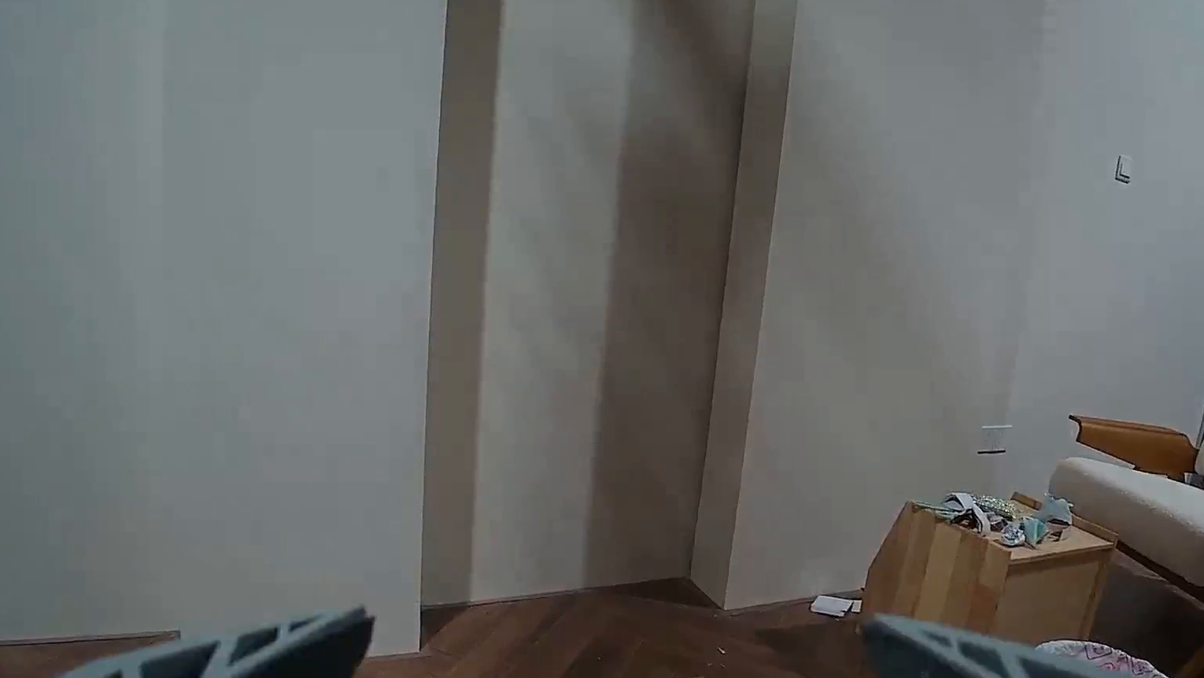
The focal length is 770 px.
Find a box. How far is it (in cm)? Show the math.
Pixel: (939, 572)
Edges: (879, 551), (1102, 589)
Size in the image = √((1102 − 879)² + (589 − 551)²) = 226 px
Real size ≈ 51.6 cm
Depth = focal length × real size / size in the image = 770 × 51.6 / 226 = 175.8 cm
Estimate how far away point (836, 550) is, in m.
2.137
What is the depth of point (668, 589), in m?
2.073
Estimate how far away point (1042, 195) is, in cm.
249.6
